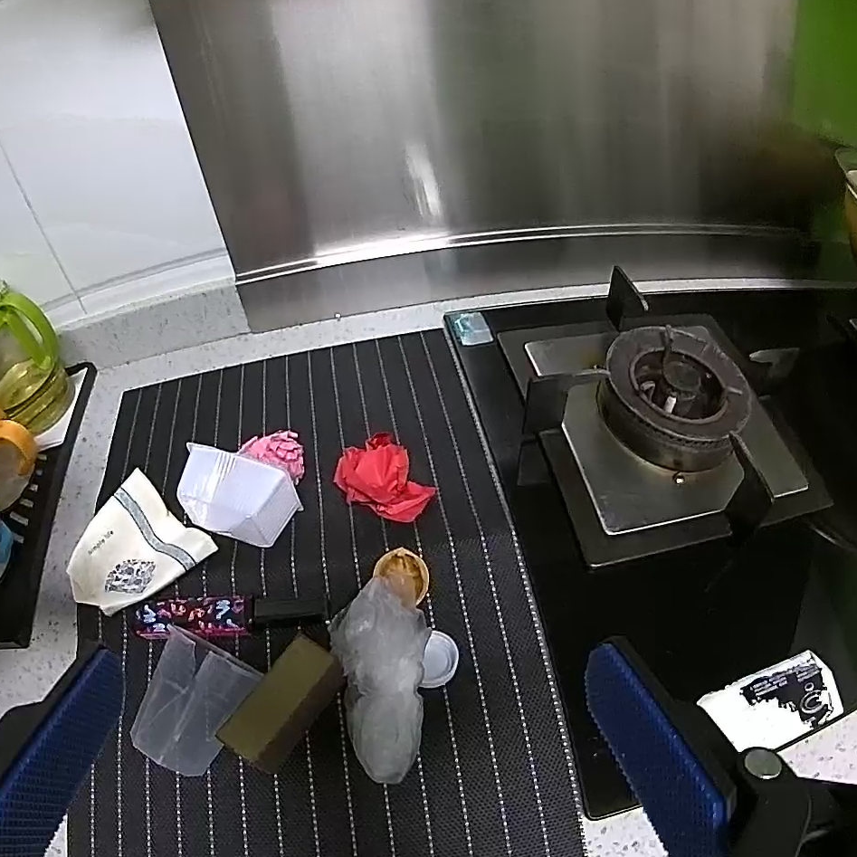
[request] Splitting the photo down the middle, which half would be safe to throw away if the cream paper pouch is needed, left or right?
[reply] Right
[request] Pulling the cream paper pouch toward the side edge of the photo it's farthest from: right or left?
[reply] Right
